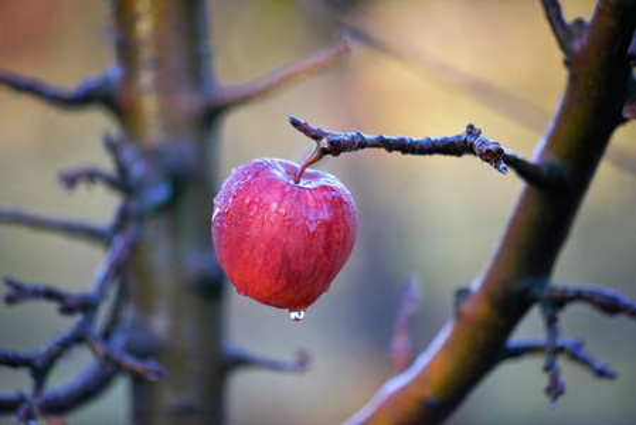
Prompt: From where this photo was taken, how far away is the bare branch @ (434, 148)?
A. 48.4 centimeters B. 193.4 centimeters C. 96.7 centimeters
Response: A

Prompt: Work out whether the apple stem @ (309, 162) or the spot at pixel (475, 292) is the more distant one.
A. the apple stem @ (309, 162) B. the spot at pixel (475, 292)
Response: B

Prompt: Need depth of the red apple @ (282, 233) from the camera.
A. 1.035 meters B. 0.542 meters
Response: B

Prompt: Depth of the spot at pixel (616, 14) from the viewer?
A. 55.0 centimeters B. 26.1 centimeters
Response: A

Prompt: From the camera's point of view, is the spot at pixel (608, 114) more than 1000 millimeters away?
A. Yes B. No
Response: B

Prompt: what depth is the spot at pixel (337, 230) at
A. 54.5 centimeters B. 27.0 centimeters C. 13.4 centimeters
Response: A

